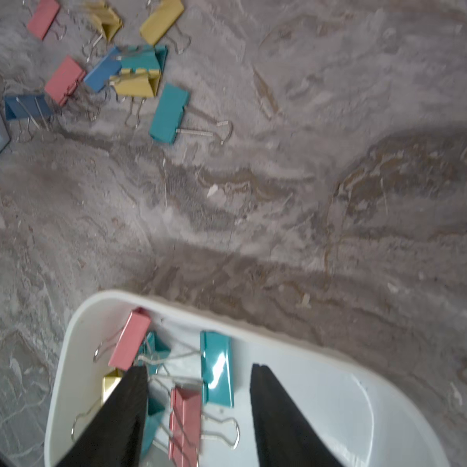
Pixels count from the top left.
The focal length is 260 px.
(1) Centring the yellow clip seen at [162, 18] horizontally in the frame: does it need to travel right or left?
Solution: Right
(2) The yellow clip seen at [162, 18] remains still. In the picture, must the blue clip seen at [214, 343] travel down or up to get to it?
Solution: Up
